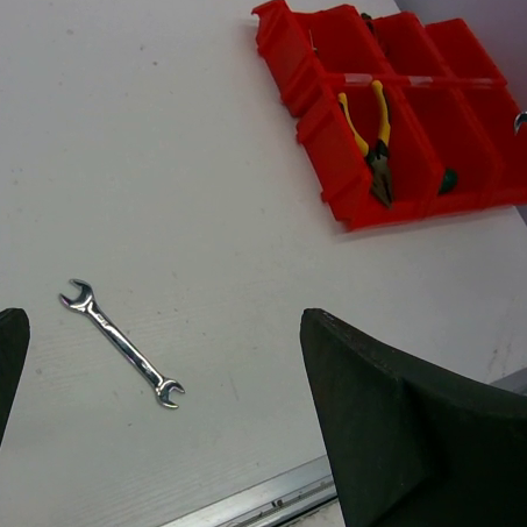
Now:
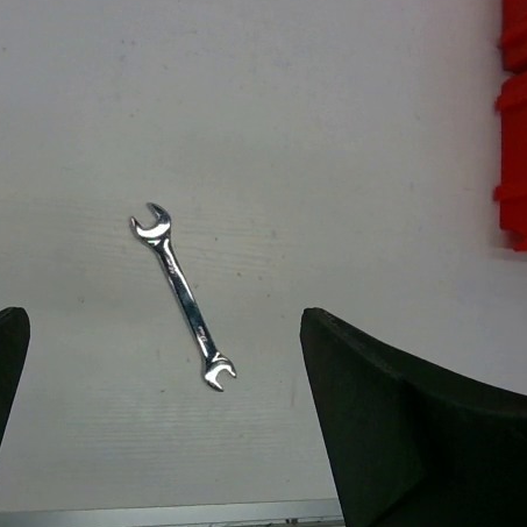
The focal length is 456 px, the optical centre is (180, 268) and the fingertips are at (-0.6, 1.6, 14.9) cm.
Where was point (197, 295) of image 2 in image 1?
[131, 338]
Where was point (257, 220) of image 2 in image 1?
[158, 268]
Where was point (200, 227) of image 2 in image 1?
[115, 286]
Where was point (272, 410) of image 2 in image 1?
[223, 410]
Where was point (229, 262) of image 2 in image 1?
[147, 305]
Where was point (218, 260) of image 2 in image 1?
[138, 306]
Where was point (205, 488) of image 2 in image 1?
[193, 497]
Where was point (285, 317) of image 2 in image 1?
[206, 333]
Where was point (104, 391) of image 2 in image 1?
[80, 441]
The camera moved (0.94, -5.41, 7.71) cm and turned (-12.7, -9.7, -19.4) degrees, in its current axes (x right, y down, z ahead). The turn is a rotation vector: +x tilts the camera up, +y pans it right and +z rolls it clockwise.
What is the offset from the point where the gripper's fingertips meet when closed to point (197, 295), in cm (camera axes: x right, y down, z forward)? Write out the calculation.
In image 1: (131, 338)
Lens distortion: small
Without the rotation = (131, 338) rotated by (12.7, 9.7, 19.4) degrees = (204, 231)
Disparity in y = 231 - 295 = -64 px
Pixels from centre = 231 - 268 = -37 px
Depth = (focal length × move down - pixels from centre × move ahead) / disparity = (456 × (-5.41) - (-37) × 7.71) / (-64) = (-2466.96 - (-285.27)) / (-64) = -2181.69 / (-64) = 34.1 cm
Right of the camera = (x - centre x) × depth / focal length = (197 - 180) × 34.1 / 456 = 1.3 cm
Down from the camera = (y - centre y) × depth / focal length = (295 - 268) × 34.1 / 456 = 2.0 cm
From the fingertips = (right, down, depth) - fingertips = (1.3, 2.0, 34.1) - (-0.6, 1.6, 14.9) = (1.9, 0.4, 19.2) cm
Is that point where the fingertips would close? no
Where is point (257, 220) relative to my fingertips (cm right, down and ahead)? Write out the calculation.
In image 1: (158, 268)
Lens distortion: small
Without the rotation = (158, 268) rotated by (12.7, 9.7, 19.4) degrees = (254, 172)
Disparity in y = 172 - 220 = -48 px
Pixels from centre = 172 - 268 = -96 px
Depth = (focal length × move down - pixels from centre × move ahead) / disparity = (456 × (-5.41) - (-96) × 7.71) / (-48) = (-2466.96 - (-740.16)) / (-48) = -1726.8 / (-48) = 36.0 cm
Right of the camera = (x - centre x) × depth / focal length = (257 - 180) × 36.0 / 456 = 6.1 cm
Down from the camera = (y - centre y) × depth / focal length = (220 - 268) × 36.0 / 456 = -3.8 cm
From the fingertips = (right, down, depth) - fingertips = (6.1, -3.8, 36.0) - (-0.6, 1.6, 14.9) = (6.7, -5.4, 21.1) cm
Is that point where the fingertips would close? no
